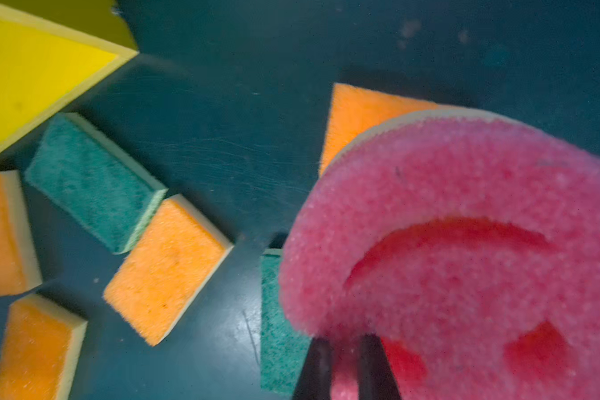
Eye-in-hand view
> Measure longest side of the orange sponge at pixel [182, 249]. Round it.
5 inches.
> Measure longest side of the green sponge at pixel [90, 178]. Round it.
5 inches.
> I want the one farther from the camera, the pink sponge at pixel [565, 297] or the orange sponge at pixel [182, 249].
The orange sponge.
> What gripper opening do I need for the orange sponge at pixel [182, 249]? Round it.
3 inches.
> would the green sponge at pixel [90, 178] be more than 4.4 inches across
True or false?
False.
